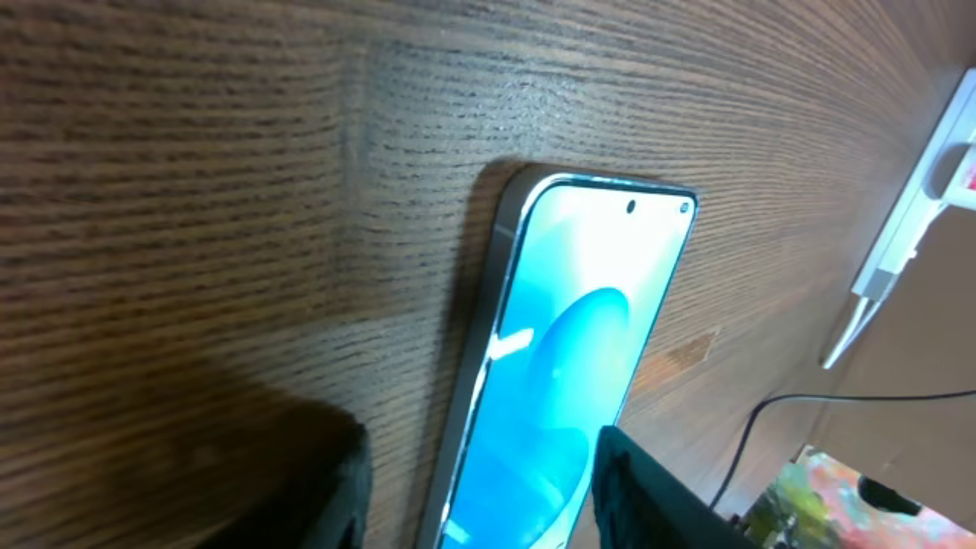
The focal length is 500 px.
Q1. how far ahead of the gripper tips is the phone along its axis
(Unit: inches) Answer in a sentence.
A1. The forward distance from the fingertips along the gripper's pointing direction to the phone is 1.2 in.

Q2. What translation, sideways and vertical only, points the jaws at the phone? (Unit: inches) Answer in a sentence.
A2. Depth aside, aligning with the phone needs a move of 0.9 in right and 1.3 in up.

